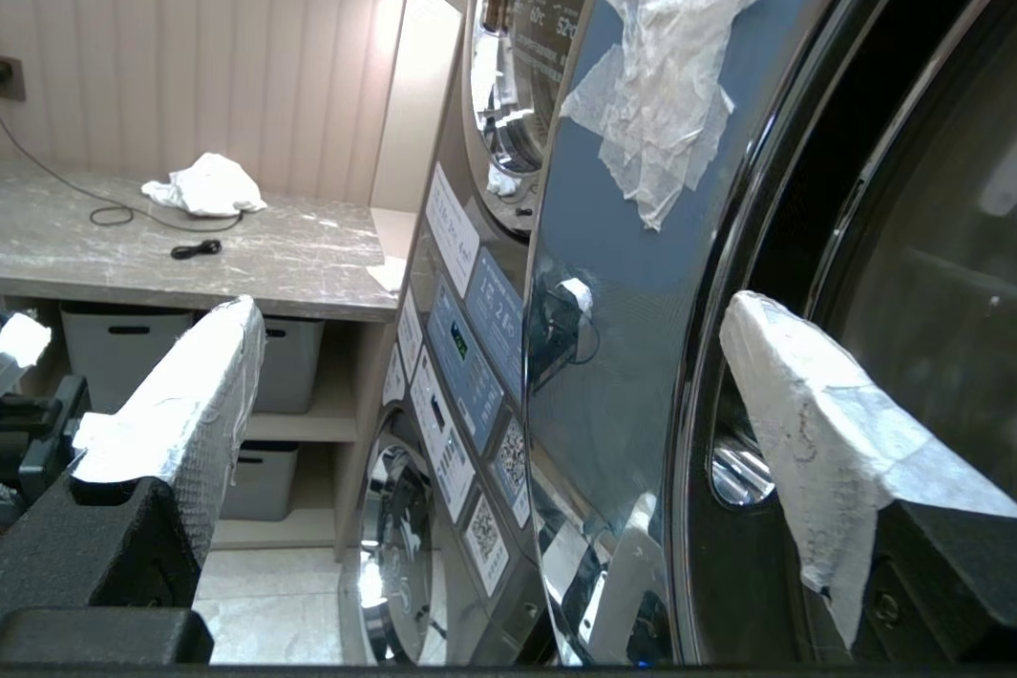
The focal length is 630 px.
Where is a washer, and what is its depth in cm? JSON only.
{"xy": [438, 585], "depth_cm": 90.8}
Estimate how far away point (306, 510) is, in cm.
183.0
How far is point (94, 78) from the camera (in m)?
1.41
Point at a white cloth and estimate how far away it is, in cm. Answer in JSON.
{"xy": [209, 189], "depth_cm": 146.3}
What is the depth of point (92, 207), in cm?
136.5
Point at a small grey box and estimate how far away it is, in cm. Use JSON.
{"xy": [261, 490], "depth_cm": 169.3}
